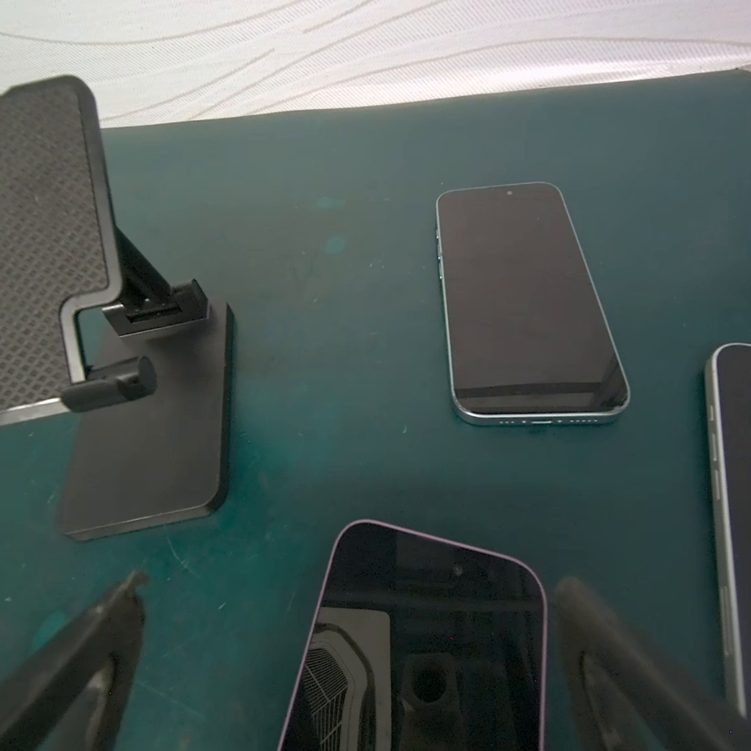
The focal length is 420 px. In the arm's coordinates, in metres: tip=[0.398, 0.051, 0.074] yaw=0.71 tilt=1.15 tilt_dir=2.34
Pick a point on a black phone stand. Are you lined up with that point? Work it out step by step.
Black phone stand: pixel (5, 240)
Going straight down, the gripper lands at: (367, 643)
Gap right in the image ≈ -0.099 m
Gap up in the image ≈ 0.088 m
Image right, in the arm's axes = (cos(yaw), sin(yaw)) = (cos(0.71), sin(0.71)) = (0.758, 0.652)
Image up, in the arm's axes = (-sin(yaw), cos(yaw)) = (-0.652, 0.758)
Move = gap right · image right + gap up · image up = -0.099 · (0.758, 0.652) + 0.088 · (-0.652, 0.758) = (-0.132, 0.002) m
New position = tip + move = (0.398, 0.051) + (-0.132, 0.002) = (0.266, 0.053) m
Length of the move = √((-0.132)² + 0.002²) = 0.132 m
Lined up (within 0.02 m)? 0.132 ≥ 0.02, so no
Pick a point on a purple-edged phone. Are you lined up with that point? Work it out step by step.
Purple-edged phone: pixel (429, 637)
Going straight down, the gripper lands at: (367, 643)
Gap right in the image ≈ 0.021 m
Gap up in the image ≈ 0.001 m
Image right, in the arm's axes = (cos(yaw), sin(yaw)) = (cos(0.71), sin(0.71)) = (0.758, 0.652)
Image up, in the arm's axes = (-sin(yaw), cos(yaw)) = (-0.652, 0.758)
Move = gap right · image right + gap up · image up = 0.021 · (0.758, 0.652) + 0.001 · (-0.652, 0.758) = (0.015, 0.014) m
New position = tip + move = (0.398, 0.051) + (0.015, 0.014) = (0.413, 0.065) m
Length of the move = √(0.015² + 0.014²) = 0.021 m
Lined up (within 0.02 m)? 0.021 ≥ 0.02, so no
